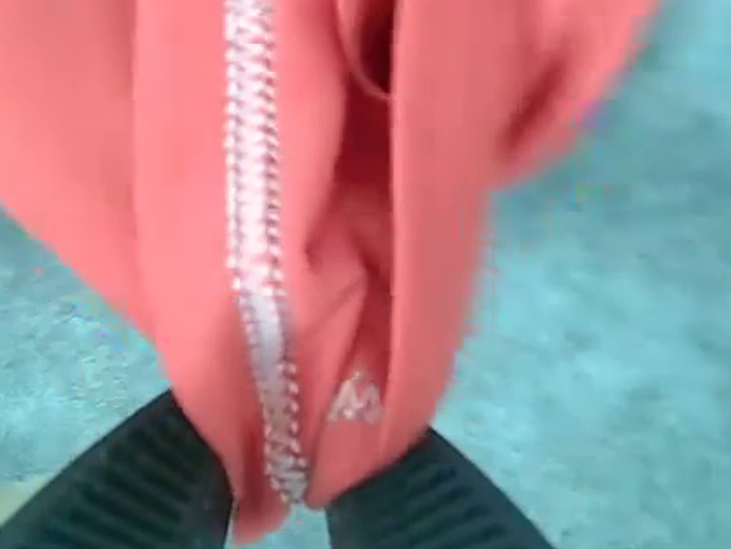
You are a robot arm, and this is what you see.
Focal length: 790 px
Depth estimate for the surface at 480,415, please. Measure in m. Looks like 0.246 m.
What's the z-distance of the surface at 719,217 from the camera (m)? About 0.216 m from the camera.
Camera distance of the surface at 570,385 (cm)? It's roughly 24.1 cm from the lens.
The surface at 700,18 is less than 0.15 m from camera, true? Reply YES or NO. NO.
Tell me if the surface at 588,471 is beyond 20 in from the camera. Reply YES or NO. NO.
